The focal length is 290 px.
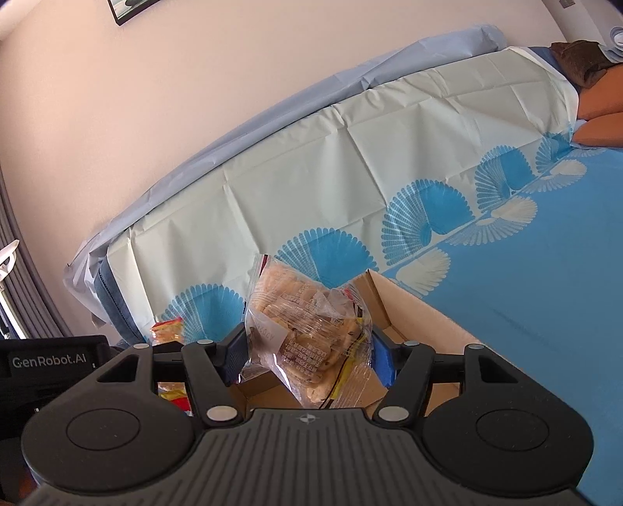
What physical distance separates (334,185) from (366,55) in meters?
0.514

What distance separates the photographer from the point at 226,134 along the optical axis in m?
0.737

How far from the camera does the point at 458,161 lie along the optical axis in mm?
659

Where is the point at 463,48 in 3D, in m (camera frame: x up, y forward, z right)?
(0.704, 0.669, 0.518)

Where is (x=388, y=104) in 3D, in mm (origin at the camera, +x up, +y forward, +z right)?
(405, 659, 209)

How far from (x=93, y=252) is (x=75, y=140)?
0.461 m

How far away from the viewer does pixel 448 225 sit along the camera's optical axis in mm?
662

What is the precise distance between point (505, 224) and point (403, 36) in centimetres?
73.0

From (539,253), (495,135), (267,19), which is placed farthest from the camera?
(267,19)

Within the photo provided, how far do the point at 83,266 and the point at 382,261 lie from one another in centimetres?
85.1

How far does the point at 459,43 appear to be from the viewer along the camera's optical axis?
671 millimetres

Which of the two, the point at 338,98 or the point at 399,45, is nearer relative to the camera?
the point at 338,98

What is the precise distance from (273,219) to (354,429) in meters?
0.625

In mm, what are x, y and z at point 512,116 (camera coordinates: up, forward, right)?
(440, 648, 626)

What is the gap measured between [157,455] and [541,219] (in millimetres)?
705

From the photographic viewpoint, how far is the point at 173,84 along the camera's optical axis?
28.72 inches

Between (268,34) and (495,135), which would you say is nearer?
(495,135)

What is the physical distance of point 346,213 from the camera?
66.1cm

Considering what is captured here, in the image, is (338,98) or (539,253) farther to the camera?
(338,98)

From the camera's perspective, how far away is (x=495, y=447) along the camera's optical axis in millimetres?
40

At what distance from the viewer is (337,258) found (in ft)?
2.163

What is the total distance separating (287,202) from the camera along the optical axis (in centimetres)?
65.9

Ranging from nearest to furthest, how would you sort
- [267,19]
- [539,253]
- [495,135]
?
[539,253], [495,135], [267,19]
